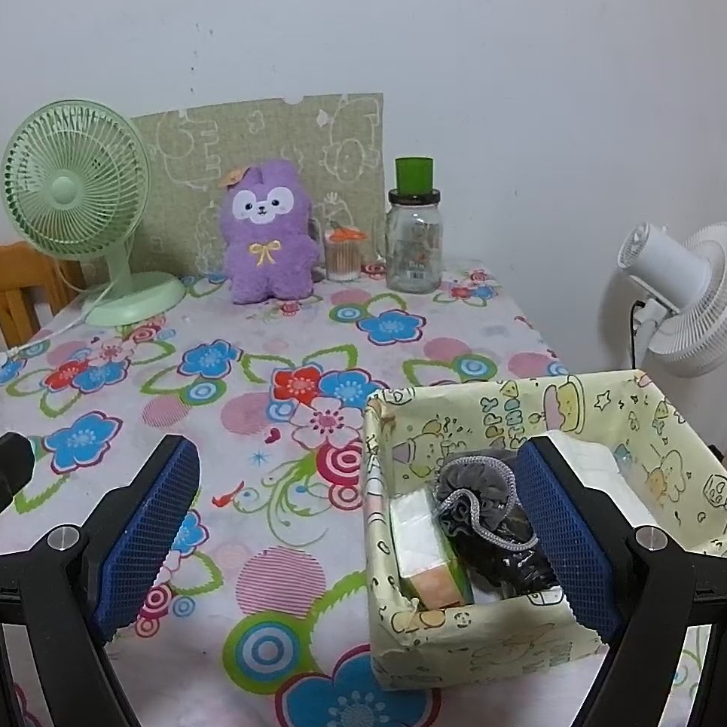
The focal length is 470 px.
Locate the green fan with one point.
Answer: (77, 200)
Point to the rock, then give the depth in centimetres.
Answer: Rock not visible.
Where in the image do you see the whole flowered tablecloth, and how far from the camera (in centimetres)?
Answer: (239, 404), 43.1 cm
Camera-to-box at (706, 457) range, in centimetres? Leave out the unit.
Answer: 19.6
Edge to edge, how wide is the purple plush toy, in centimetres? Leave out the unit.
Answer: 12.9
